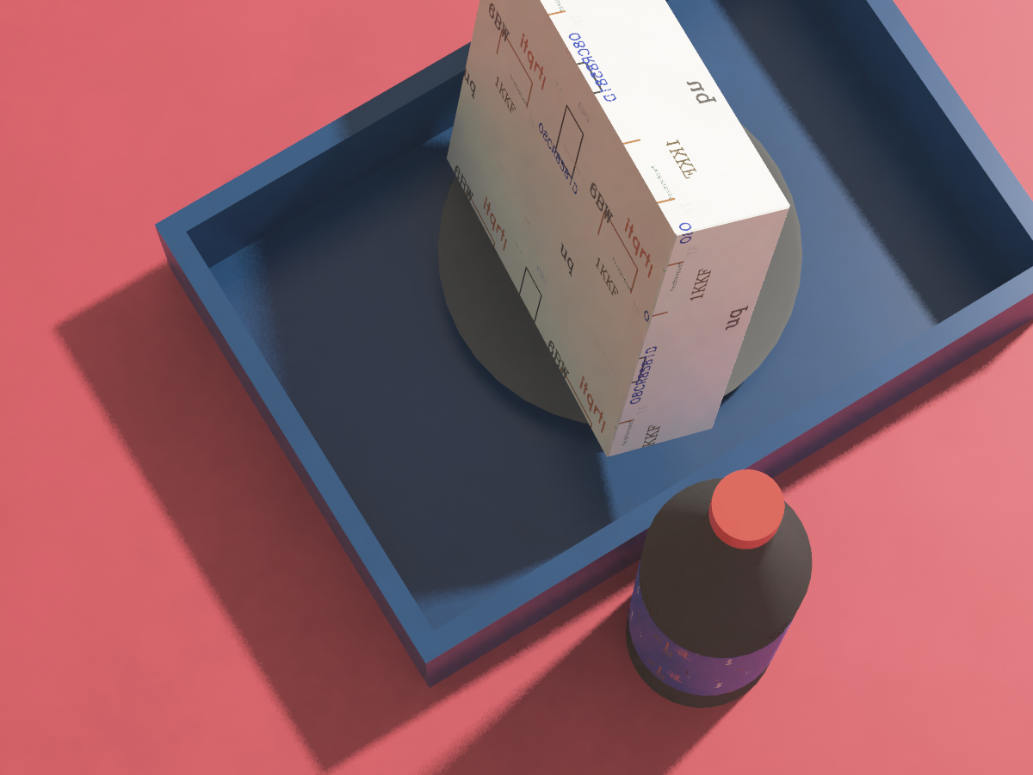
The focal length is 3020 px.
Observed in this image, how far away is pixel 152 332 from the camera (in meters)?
1.568

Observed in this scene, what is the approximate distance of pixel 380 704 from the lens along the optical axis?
4.984 feet

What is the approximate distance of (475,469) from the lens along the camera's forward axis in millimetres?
1547

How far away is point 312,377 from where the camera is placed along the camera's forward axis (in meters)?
1.559

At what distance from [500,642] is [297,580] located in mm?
109

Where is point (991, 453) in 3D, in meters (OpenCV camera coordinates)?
(0.245, 0.034, 1.554)

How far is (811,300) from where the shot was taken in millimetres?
1571

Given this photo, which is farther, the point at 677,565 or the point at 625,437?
the point at 625,437

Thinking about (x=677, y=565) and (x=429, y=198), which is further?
(x=429, y=198)

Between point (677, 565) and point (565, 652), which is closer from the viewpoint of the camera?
point (677, 565)

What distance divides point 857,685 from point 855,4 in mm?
349

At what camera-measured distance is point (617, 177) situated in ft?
4.490

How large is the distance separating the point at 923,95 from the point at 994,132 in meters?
0.078

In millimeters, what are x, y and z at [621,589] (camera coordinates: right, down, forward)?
(53, 103, 1535)

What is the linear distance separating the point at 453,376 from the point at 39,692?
26.5cm

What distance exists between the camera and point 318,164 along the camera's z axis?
5.006ft

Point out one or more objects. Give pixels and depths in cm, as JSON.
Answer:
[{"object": "bottle", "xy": [717, 589], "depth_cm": 130.8}]

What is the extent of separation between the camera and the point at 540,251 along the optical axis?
1474 mm
